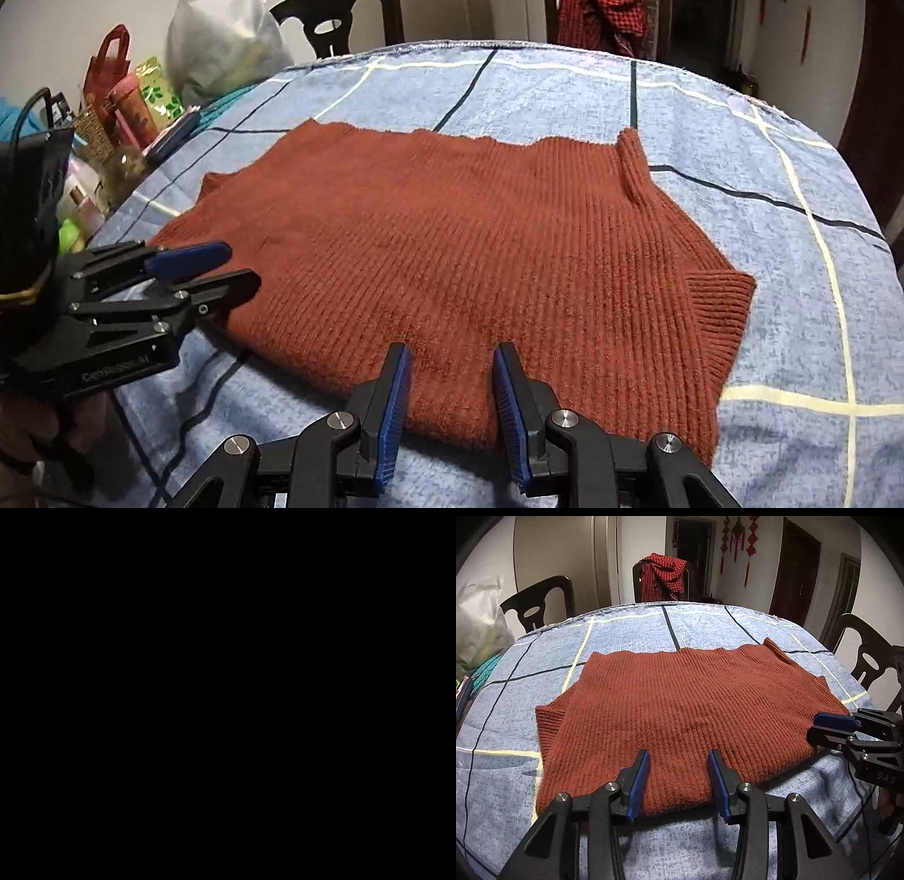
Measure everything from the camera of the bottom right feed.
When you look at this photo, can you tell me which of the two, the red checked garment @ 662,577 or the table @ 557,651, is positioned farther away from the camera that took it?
That would be the red checked garment.
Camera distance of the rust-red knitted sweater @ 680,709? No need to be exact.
The camera is 6 inches from the rust-red knitted sweater @ 680,709.
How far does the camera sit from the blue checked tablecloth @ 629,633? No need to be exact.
Roughly 11 inches.
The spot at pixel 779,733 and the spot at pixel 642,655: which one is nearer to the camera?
That would be the spot at pixel 779,733.
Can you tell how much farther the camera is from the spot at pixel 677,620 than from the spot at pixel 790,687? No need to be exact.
By about 5 inches.
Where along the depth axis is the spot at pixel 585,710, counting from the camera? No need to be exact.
I'd estimate 6 inches.
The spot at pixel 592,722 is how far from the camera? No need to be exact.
I'd estimate 5 inches.
